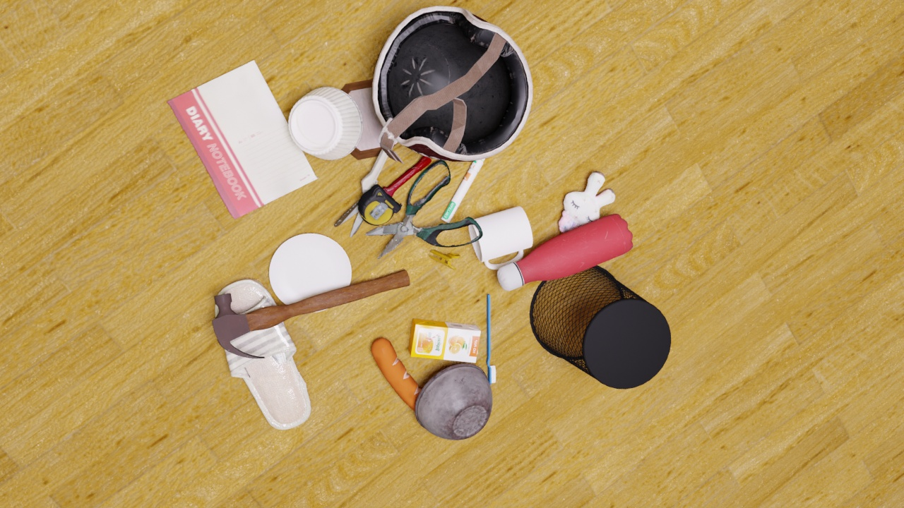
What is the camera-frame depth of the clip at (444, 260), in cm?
111.6
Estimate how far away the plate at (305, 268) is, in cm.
109.1
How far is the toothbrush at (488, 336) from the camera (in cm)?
116.4
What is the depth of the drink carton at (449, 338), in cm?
113.7
